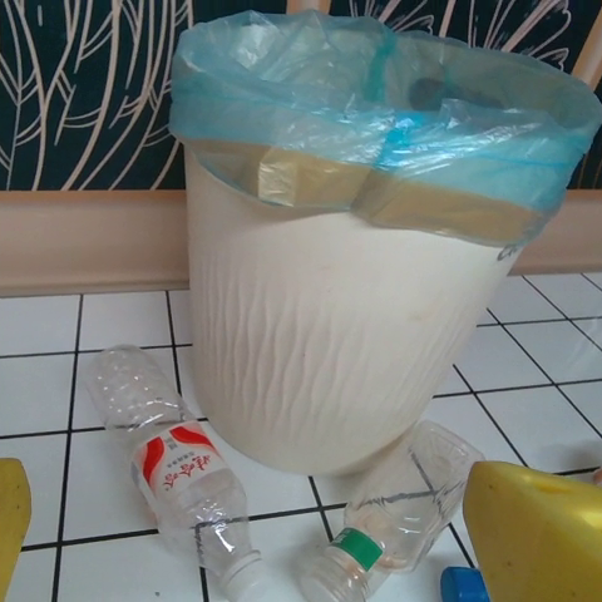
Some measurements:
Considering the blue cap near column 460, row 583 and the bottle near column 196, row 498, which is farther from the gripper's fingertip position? The blue cap.
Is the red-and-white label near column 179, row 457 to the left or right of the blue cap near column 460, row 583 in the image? Left.
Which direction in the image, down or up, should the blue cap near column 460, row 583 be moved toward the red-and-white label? Up.
